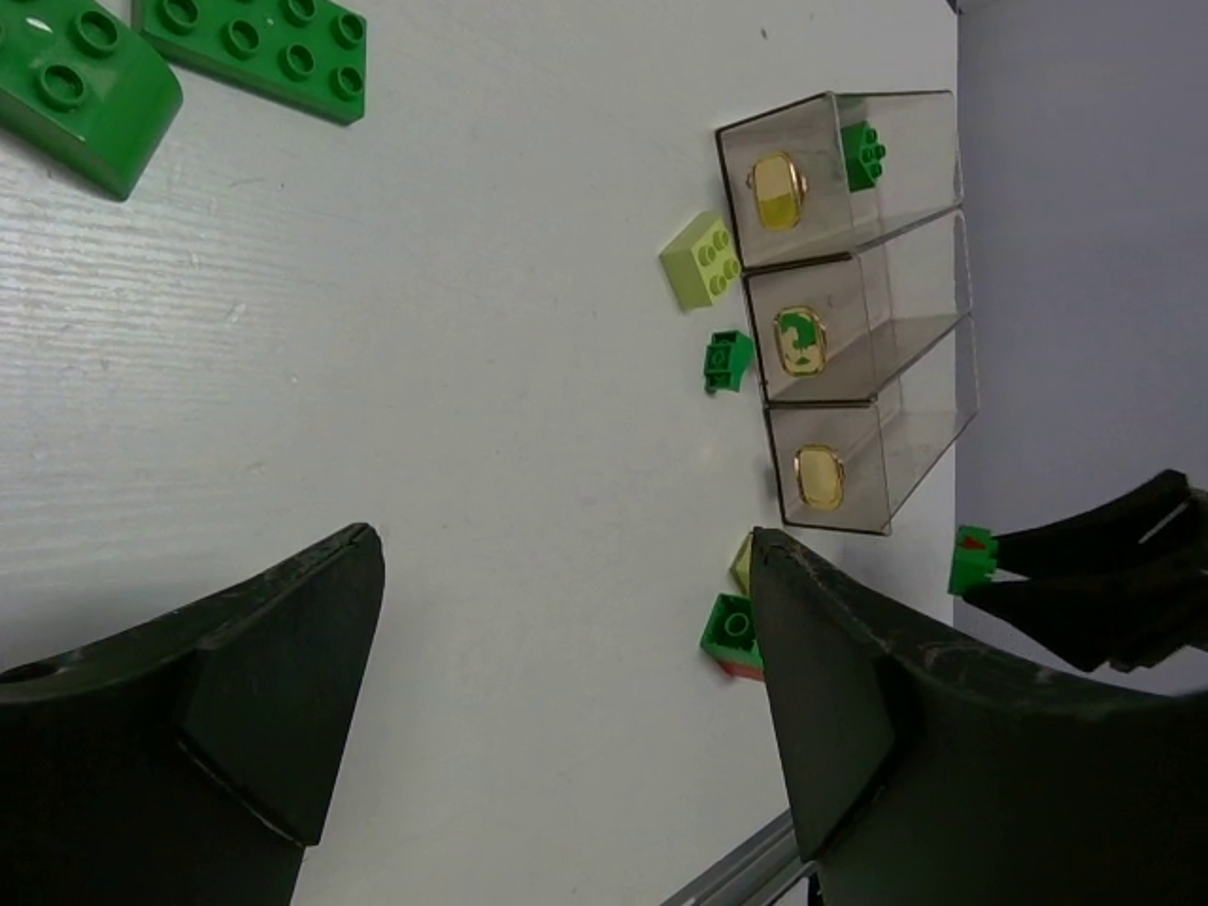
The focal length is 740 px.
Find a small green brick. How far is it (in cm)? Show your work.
Location: (703, 268)
Edges: (685, 227), (717, 297)
Size in the image = √((717 - 685)² + (297 - 227)²) = 77 px
Actual size ≈ 3.9 cm
Distance = focal length × actual size / size in the image = 740 × 3.9 / 77 = 37.5 cm
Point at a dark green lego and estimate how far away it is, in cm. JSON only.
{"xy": [295, 51], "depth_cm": 21.4}
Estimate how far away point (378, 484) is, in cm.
25.0
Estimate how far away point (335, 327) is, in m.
0.237
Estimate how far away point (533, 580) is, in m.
0.304
